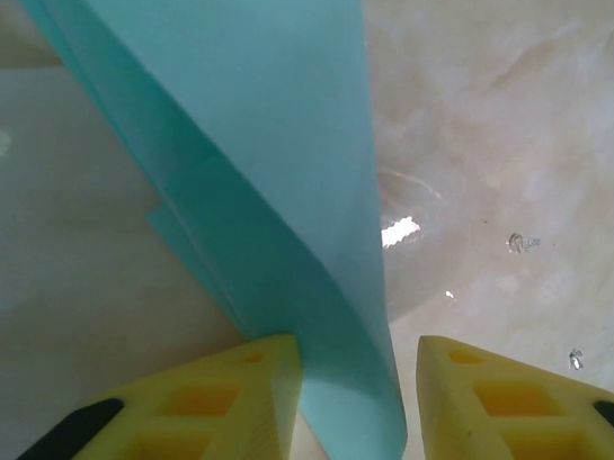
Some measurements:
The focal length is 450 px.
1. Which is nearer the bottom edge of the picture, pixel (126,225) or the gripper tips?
the gripper tips
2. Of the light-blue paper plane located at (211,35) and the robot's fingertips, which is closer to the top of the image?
the light-blue paper plane located at (211,35)
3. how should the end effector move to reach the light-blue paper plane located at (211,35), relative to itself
left 0.9 inches, up 2.5 inches, forward 0.2 inches
